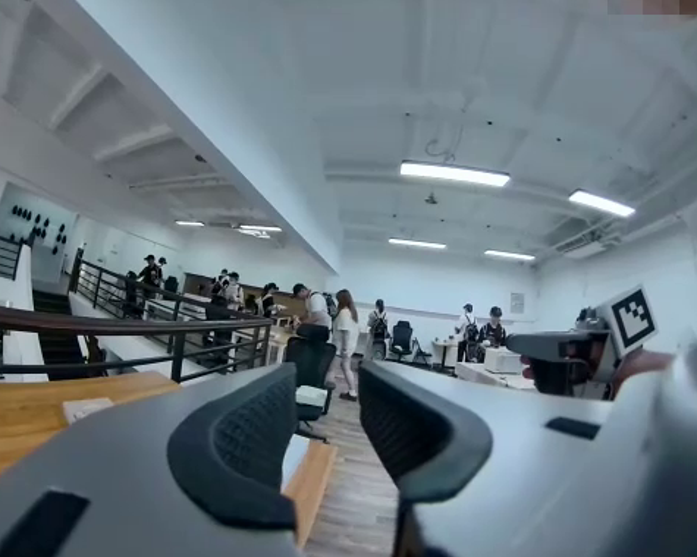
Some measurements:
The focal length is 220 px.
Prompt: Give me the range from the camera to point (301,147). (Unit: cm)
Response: 241 cm

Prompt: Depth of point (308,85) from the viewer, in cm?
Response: 193 cm

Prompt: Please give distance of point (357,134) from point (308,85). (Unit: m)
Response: 0.94 m

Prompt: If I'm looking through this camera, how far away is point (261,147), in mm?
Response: 1631 mm

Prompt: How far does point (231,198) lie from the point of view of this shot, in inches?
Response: 188 in

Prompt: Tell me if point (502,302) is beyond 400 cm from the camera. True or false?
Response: true

